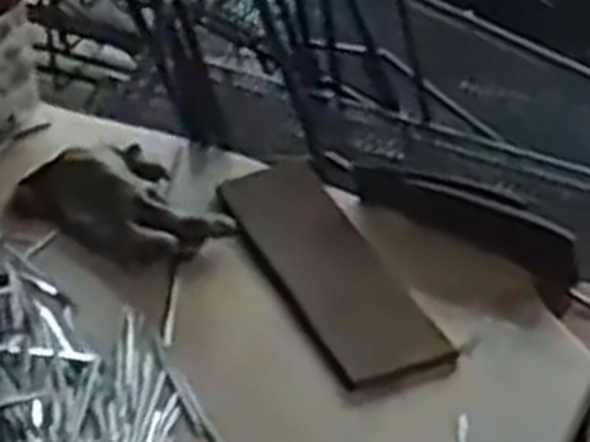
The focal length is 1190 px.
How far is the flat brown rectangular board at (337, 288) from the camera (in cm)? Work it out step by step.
Endpoints: (247, 173), (407, 374)
Real size ≈ 20.2 cm
Apparent size = √((407 - 247)² + (374 - 173)²) = 257 px
Distance from the camera = focal length · real size / apparent size = 1190 · 20.2 / 257 = 93.5 cm
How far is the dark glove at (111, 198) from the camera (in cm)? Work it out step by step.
Endpoints: (61, 153), (228, 236)
Real size ≈ 15.5 cm
Apparent size = √((228 - 61)² + (236 - 153)²) = 186 px
Distance from the camera = focal length · real size / apparent size = 1190 · 15.5 / 186 = 99.2 cm
